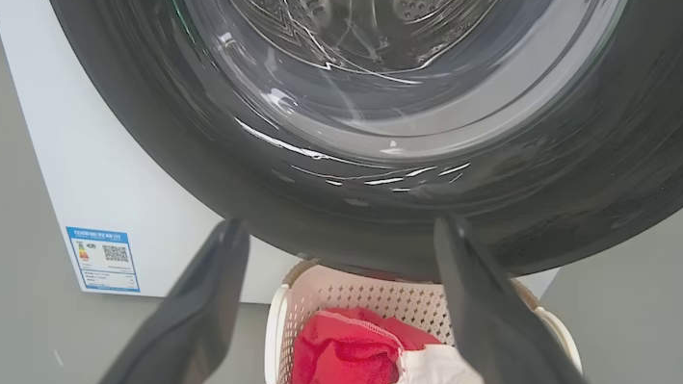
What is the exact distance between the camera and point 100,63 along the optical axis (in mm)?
354

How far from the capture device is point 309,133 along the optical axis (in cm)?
41.8

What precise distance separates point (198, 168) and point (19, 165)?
1.780 feet

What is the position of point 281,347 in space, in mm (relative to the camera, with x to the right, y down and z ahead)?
(-57, 148, 466)

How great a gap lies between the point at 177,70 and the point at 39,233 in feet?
1.50

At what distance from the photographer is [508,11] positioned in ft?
1.27

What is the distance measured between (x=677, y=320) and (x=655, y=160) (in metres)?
0.55

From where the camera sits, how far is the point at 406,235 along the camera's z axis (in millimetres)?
400

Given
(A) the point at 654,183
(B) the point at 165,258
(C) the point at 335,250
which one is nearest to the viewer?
(A) the point at 654,183

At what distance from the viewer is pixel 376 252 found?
1.308 feet

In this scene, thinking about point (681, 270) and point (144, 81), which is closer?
point (144, 81)

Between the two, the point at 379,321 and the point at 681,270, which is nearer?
the point at 379,321

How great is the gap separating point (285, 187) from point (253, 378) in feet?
0.85

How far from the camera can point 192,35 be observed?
36.9cm

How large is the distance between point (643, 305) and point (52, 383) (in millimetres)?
795

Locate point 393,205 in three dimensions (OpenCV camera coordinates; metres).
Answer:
(0.047, 0.011, 0.428)

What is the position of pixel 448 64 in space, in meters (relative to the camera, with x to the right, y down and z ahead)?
(0.098, -0.117, 0.422)

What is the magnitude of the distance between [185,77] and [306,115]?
108 millimetres

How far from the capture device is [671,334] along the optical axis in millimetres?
683

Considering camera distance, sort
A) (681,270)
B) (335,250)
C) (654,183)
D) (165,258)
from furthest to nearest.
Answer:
(681,270)
(165,258)
(335,250)
(654,183)

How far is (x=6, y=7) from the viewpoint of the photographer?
14.09 inches

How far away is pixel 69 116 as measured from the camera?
1.406 ft

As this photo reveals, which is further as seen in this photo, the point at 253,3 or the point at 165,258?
the point at 165,258
